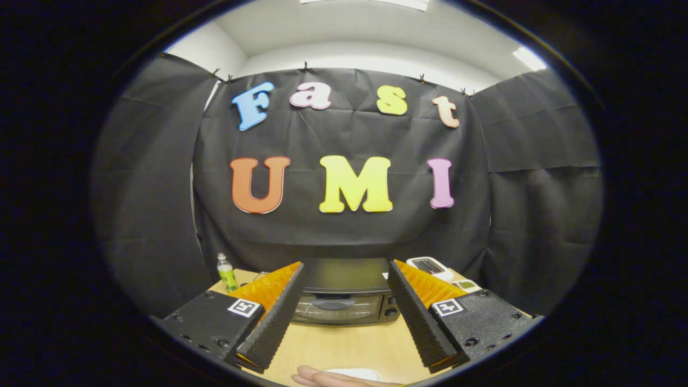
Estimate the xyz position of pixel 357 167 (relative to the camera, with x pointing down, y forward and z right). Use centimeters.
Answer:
(-14.7, 77.0, 3.7)

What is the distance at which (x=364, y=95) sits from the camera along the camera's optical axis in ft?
2.613

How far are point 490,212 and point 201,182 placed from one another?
161.7cm

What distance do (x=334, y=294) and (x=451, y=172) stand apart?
834 millimetres

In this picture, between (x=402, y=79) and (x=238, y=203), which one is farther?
(x=402, y=79)

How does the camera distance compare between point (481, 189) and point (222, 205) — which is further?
point (481, 189)

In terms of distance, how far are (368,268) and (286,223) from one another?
41.0cm

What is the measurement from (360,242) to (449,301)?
684 mm

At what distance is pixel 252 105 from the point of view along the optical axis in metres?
0.713

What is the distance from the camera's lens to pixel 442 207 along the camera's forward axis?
2.561 feet

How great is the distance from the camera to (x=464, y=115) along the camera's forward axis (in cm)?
81.2

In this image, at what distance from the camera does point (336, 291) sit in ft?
1.113

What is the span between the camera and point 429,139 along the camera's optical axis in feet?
2.638

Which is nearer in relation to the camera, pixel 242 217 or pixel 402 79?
pixel 242 217

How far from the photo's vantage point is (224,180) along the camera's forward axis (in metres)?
0.661

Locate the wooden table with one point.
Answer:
[349, 344]

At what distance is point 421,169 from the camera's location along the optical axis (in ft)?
2.594

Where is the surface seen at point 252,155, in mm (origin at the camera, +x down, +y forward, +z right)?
(-223, 707, -457)

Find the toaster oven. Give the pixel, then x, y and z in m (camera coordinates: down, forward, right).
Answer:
[344,293], at (0.252, 0.333, -0.009)
